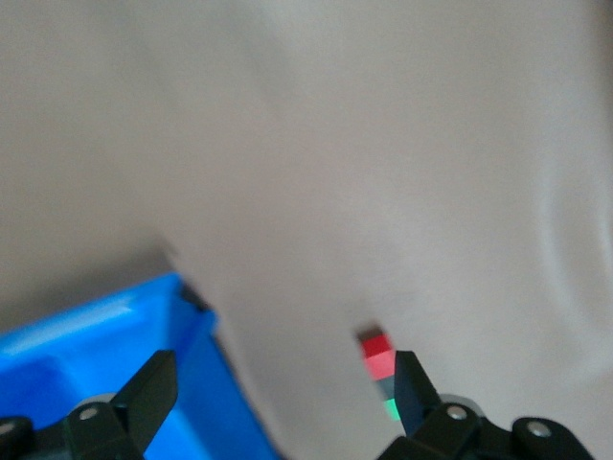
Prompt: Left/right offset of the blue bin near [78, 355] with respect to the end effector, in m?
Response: 0.279 m left.

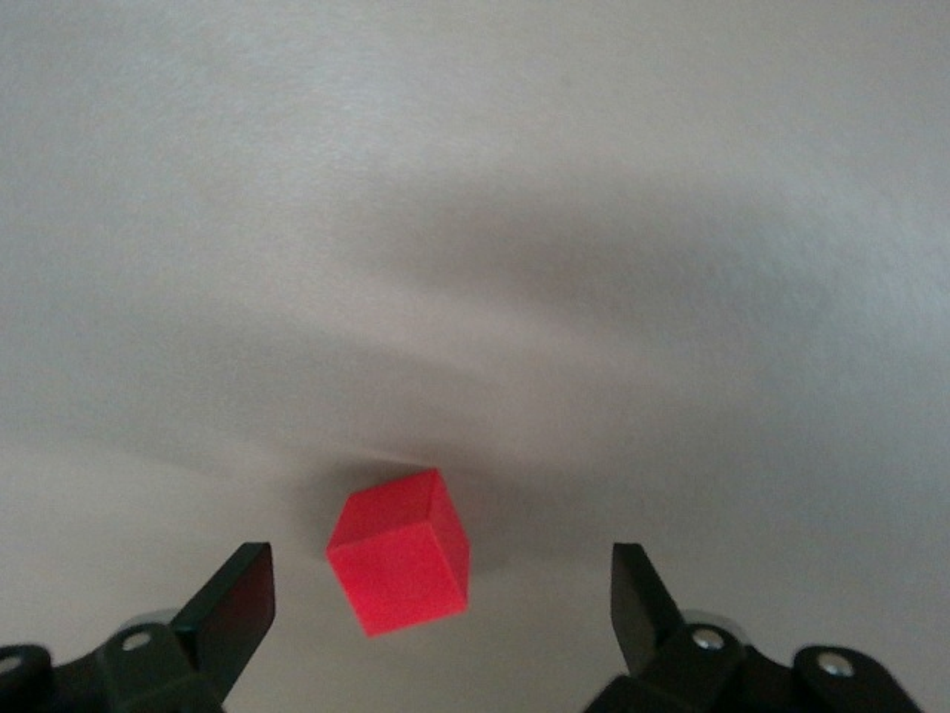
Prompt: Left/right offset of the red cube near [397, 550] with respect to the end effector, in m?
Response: 0.012 m left.

